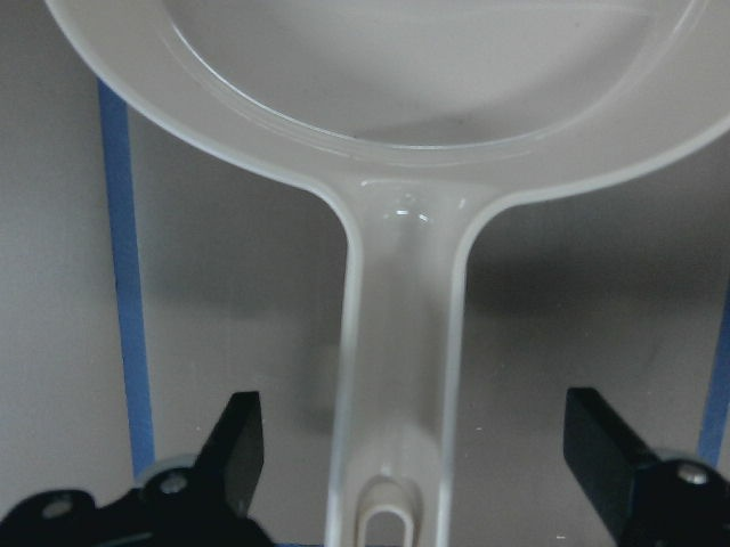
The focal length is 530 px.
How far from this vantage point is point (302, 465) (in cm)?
22.3

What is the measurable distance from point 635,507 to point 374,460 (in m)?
0.076

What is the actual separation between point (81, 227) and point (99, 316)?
0.116 feet

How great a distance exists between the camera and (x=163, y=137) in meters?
0.194

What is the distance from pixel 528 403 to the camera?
0.713ft

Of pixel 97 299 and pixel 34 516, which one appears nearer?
pixel 34 516

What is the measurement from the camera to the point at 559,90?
0.188 metres

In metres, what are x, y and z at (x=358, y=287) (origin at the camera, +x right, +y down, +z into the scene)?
(-0.004, 0.004, 0.150)

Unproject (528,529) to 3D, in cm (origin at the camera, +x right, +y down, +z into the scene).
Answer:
(6.7, 11.2, 23.1)

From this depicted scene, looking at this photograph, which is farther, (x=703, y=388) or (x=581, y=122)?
(x=703, y=388)

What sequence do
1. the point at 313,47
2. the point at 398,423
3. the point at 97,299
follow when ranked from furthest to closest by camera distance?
1. the point at 97,299
2. the point at 313,47
3. the point at 398,423

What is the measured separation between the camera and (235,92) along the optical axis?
18.7cm

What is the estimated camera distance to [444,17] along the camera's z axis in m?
0.182

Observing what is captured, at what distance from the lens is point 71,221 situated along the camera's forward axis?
20.0cm

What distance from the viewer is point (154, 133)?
0.194 m

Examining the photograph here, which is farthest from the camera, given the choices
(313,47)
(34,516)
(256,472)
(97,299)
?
(97,299)

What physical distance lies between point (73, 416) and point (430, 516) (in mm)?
155

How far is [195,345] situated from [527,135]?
0.149 meters

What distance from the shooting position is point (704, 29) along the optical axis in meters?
0.170

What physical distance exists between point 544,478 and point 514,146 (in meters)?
0.139

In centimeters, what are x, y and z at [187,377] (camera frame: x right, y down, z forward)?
(-7.5, 4.3, 21.4)
